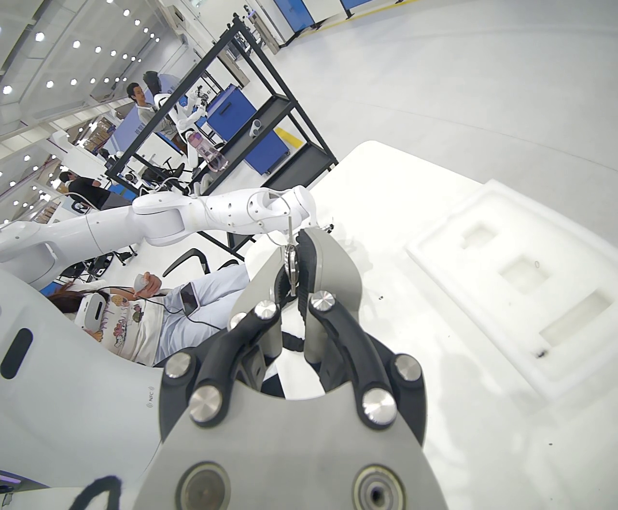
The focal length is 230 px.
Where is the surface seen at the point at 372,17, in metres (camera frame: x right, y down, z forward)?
(1.143, -3.636, 3.402)

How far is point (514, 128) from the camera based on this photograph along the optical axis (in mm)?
1142

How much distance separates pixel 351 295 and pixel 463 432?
38.3 centimetres

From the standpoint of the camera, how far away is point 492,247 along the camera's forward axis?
37.0 cm

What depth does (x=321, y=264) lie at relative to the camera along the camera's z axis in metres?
0.10

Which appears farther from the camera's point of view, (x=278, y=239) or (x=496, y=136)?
(x=496, y=136)

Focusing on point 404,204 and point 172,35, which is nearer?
point 404,204

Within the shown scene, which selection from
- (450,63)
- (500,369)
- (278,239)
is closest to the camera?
(500,369)

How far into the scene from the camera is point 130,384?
0.39 metres

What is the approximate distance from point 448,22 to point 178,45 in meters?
6.43

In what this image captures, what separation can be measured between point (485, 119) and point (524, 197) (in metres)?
1.34

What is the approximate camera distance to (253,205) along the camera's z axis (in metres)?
0.47

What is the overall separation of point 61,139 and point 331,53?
5961 mm

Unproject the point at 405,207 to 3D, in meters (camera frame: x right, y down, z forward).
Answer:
(0.251, -0.092, 0.550)

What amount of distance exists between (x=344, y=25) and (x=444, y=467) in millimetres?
5716

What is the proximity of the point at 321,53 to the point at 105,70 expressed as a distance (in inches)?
211.36

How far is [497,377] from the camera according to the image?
12.26 inches

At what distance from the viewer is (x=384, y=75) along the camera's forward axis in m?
2.24

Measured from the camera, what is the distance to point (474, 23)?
1.80 m

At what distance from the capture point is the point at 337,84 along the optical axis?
2809mm

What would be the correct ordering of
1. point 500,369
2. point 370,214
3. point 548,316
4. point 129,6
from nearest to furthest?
point 548,316 → point 500,369 → point 370,214 → point 129,6

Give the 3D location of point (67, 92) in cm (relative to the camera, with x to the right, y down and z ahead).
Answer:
(-532.7, -353.3, 478.9)

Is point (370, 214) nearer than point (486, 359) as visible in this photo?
No
